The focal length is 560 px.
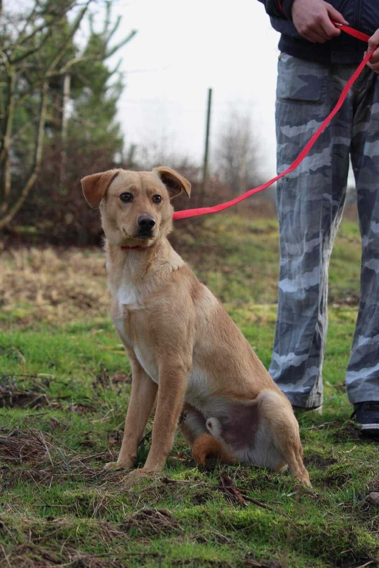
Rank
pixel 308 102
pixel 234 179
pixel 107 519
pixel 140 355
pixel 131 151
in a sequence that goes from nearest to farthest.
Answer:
pixel 107 519 < pixel 140 355 < pixel 308 102 < pixel 131 151 < pixel 234 179

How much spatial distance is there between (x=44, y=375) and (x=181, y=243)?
812 centimetres

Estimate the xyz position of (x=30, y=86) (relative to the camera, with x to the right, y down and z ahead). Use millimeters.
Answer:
(-3478, -4338, 12297)

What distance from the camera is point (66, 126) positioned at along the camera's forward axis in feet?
53.2

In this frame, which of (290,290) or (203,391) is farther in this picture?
(290,290)

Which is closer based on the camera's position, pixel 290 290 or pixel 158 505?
pixel 158 505

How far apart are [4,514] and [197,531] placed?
74 centimetres

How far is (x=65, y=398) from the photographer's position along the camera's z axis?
421 cm

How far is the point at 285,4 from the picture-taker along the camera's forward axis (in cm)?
357

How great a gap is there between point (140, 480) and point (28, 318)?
4676mm

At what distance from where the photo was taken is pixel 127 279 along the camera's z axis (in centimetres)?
315

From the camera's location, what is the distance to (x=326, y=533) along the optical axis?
7.06 ft

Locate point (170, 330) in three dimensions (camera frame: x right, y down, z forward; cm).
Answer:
(-10, 25, 299)

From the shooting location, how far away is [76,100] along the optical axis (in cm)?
1998

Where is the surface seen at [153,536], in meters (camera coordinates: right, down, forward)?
(-0.13, 0.93, 2.06)

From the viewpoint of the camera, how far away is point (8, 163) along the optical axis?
12484 millimetres

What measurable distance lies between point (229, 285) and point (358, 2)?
20.6 ft

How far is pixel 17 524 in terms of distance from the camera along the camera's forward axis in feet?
6.68

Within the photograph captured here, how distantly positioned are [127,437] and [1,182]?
1051cm

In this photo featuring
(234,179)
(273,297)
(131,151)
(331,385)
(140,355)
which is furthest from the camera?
(234,179)

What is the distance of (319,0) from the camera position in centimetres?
343

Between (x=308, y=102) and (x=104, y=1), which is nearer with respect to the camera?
(x=308, y=102)

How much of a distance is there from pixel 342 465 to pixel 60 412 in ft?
6.38
